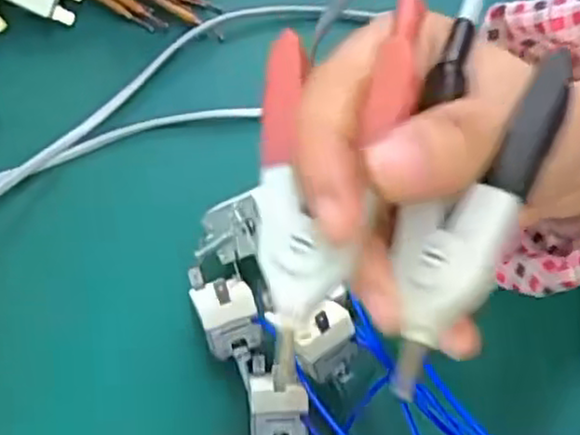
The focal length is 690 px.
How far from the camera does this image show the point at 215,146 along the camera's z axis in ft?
1.353

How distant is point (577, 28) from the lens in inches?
9.64

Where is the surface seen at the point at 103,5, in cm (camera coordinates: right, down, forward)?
(-11.4, -12.6, 44.3)

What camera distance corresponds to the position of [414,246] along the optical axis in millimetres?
172

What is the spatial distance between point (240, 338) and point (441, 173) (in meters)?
0.200

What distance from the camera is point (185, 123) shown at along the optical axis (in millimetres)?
414

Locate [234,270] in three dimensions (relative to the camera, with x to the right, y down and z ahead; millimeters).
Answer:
(-30, 29, 362)

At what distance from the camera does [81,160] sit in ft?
1.345

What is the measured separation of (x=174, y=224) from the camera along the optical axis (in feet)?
1.364

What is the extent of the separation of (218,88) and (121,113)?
0.193 feet

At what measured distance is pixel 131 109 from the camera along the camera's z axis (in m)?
0.417

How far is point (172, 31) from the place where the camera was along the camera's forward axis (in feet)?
1.424

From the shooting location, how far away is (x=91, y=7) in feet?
1.457

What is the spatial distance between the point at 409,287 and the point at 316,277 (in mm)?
23

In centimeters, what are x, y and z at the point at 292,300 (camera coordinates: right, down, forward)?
(0.1, 2.0, 16.4)
